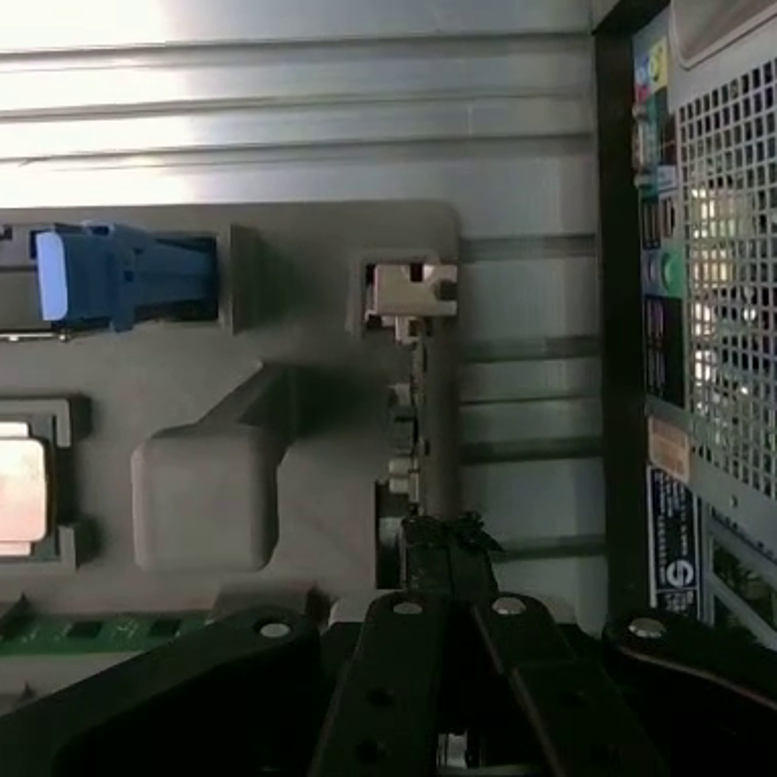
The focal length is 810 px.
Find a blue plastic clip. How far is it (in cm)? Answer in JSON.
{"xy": [125, 278], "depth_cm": 17.8}
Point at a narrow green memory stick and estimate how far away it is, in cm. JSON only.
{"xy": [64, 631], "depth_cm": 29.4}
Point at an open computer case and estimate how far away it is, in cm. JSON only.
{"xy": [757, 268], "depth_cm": 20.7}
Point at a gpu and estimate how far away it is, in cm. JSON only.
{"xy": [404, 451], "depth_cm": 23.7}
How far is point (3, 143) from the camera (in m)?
0.308
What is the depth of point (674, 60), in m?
0.257
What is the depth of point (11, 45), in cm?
30.6
